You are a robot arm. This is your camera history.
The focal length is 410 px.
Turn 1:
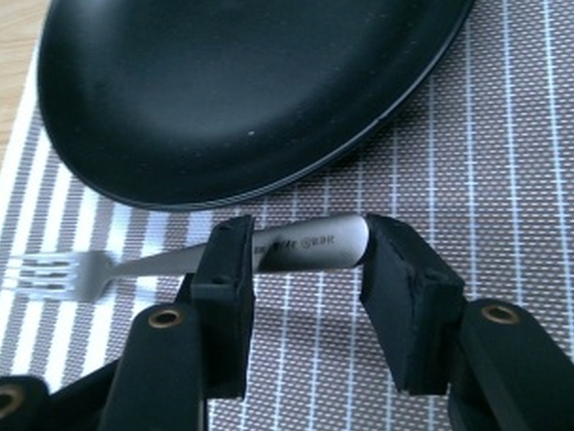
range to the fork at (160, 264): 0.159 metres.
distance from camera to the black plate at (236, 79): 0.181 metres.
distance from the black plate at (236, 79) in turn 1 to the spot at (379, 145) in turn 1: 0.071 metres.
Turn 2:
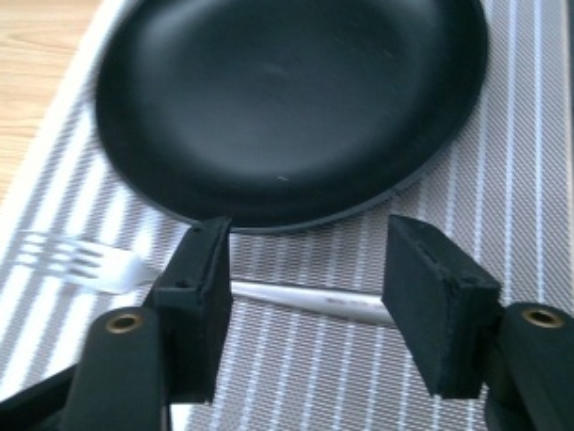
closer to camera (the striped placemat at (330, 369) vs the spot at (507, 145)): The striped placemat at (330, 369).
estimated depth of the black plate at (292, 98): 0.229 metres.
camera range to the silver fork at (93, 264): 0.214 metres.
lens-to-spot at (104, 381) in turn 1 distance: 0.065 metres.
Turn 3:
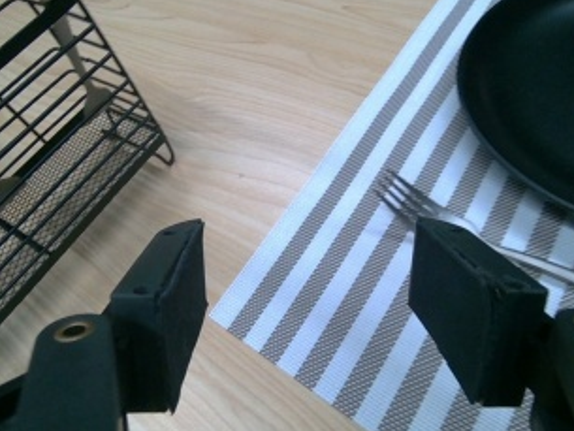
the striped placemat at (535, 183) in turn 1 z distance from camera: 0.135 metres.
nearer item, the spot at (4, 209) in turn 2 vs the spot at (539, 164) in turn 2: The spot at (539, 164) in turn 2.
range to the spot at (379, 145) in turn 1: 0.157 metres.
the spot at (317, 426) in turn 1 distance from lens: 0.137 metres.
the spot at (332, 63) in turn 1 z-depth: 0.166 metres.
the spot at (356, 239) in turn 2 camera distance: 0.199 metres.
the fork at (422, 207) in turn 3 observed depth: 0.238 metres.
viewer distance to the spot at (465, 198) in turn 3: 0.237 metres.
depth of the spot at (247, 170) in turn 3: 0.277 metres.
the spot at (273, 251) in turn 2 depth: 0.203 metres.
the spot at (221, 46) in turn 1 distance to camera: 0.190 metres.
